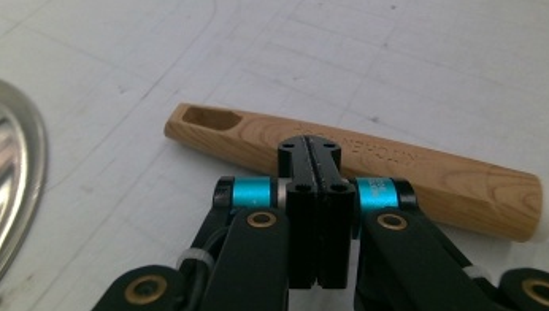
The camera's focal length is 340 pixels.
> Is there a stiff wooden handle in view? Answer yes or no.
Yes.
